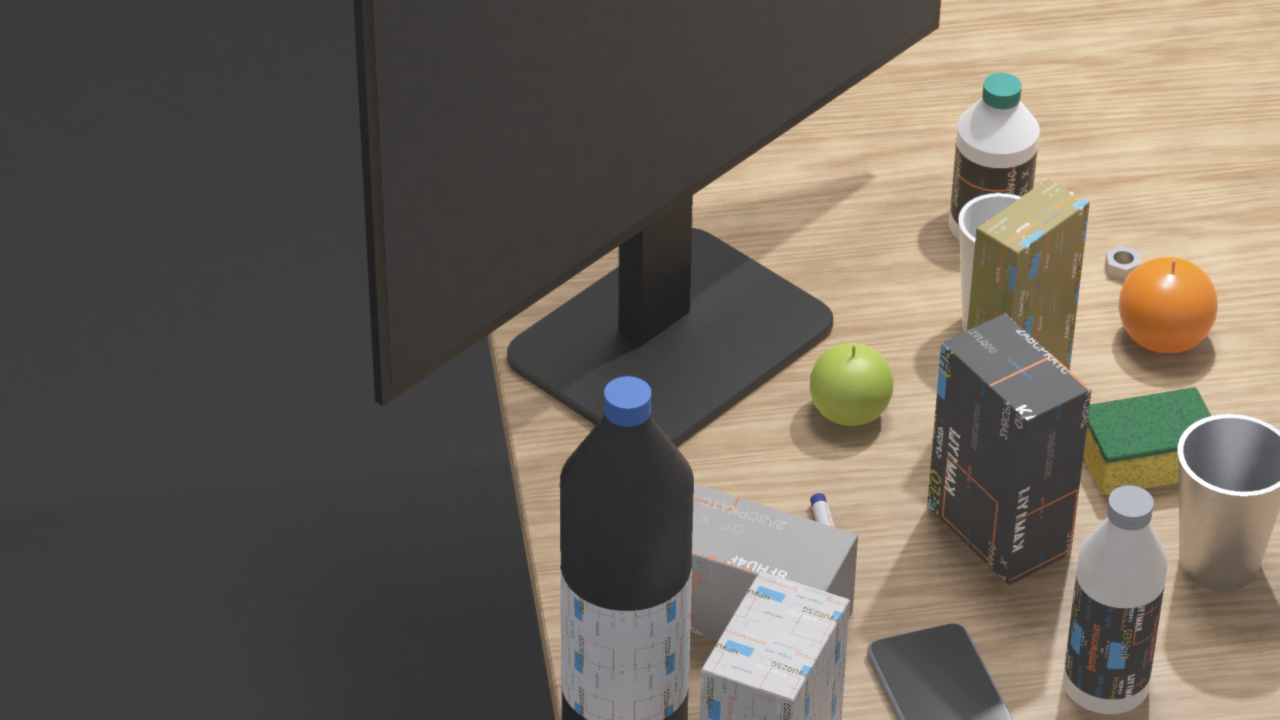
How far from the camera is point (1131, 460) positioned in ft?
8.872

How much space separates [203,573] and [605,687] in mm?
1257

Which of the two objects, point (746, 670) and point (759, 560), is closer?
point (746, 670)

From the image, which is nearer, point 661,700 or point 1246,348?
point 661,700

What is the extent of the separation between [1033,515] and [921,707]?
0.168 m

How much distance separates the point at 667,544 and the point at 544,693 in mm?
1177

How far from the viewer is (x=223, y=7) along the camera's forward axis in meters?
4.348

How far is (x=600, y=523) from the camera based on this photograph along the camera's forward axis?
7.769ft

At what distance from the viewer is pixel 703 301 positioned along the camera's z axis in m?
2.865

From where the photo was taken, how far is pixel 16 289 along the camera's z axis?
156.35 inches

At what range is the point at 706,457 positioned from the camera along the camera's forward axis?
275.0cm

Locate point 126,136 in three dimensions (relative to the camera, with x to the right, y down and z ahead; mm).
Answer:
(-583, -254, 4167)

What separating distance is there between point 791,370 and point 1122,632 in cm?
42.0

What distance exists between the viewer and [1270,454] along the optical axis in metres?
2.629

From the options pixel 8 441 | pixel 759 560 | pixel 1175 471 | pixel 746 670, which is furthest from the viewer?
pixel 8 441

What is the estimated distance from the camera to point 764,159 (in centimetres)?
301.1

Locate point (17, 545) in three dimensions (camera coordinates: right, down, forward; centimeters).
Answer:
(-62.5, 18.6, 368.4)
